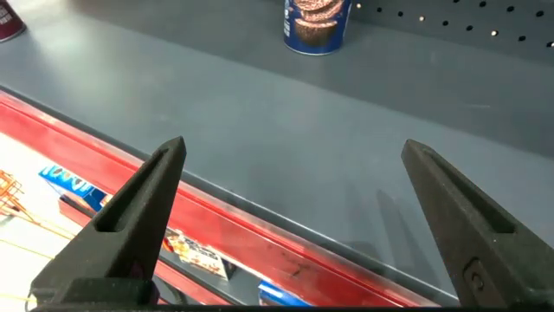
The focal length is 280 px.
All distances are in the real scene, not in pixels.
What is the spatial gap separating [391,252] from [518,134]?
6.87 inches

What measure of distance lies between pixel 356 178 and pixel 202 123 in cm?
14.2

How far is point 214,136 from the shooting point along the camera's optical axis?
0.247 meters

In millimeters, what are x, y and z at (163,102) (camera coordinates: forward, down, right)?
(276, -51, -110)

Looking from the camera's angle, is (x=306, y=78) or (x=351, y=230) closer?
(x=351, y=230)

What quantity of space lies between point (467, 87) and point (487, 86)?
0.84 inches

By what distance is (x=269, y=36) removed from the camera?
0.354m

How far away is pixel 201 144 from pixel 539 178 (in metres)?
0.269

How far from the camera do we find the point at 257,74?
30.8 cm

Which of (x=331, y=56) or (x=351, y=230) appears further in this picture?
(x=331, y=56)

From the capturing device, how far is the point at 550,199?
21.1cm

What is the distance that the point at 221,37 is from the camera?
1.153ft

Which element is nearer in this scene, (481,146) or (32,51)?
(481,146)

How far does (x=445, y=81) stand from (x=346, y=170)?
0.551 ft

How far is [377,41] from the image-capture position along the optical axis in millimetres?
347

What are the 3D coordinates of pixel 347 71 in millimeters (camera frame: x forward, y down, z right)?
(310, -92, 79)

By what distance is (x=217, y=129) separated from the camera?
25.3 centimetres

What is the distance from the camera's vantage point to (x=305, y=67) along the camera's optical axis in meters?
0.320

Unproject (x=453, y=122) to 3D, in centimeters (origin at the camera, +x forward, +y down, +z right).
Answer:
(25.8, -3.0, 16.3)

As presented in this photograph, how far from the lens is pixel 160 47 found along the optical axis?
0.336 m

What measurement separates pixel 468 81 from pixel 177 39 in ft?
1.104
